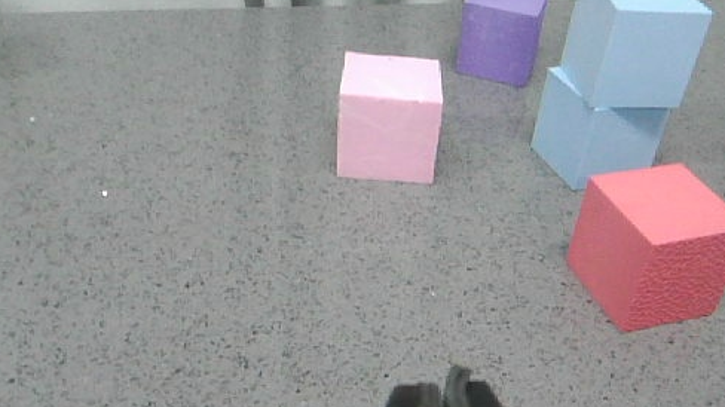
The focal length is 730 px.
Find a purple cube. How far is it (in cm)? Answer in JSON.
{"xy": [502, 14], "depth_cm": 56.6}
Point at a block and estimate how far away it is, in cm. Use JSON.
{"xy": [657, 244], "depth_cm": 34.7}
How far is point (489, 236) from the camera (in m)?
0.436
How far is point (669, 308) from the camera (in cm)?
38.3
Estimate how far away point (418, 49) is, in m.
0.635
